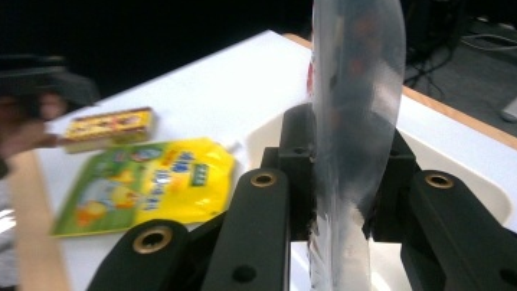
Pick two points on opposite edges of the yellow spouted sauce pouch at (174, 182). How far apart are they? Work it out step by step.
Physical size: about 19.8 cm
Endpoints: (70, 194), (231, 176)
Apparent size = sqrt((231 - 70)^2 + (194 - 176)^2) = 162 px
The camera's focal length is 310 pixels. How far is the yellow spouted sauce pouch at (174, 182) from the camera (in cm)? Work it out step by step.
Depth = focal length * physical size / apparent size = 310 * 19.8 / 162 = 37.9 cm
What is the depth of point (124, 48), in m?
1.091
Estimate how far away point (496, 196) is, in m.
0.269
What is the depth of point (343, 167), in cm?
6.9
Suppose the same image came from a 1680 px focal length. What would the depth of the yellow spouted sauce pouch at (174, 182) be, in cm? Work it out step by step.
Depth = focal length * physical size / apparent size = 1680 * 19.8 / 162 = 205.3 cm
